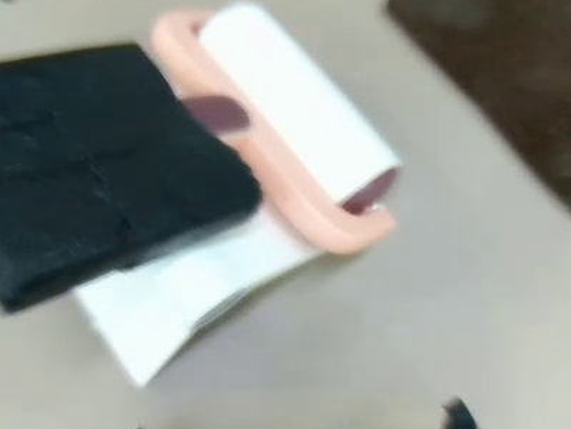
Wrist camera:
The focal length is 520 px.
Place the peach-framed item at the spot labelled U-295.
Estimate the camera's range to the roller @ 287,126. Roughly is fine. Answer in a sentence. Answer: That's 0.21m.
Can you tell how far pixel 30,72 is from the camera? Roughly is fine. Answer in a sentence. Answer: It's roughly 0.15m from the lens.
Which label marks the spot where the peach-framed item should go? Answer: It should go at the spot labelled U-295.
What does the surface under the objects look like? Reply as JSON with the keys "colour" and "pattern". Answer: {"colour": "greyish beige", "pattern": "plain"}
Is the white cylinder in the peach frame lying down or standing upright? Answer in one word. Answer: Lying
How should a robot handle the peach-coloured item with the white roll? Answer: Grip it gently by its peach frame and avoid creasing or tearing the white material.
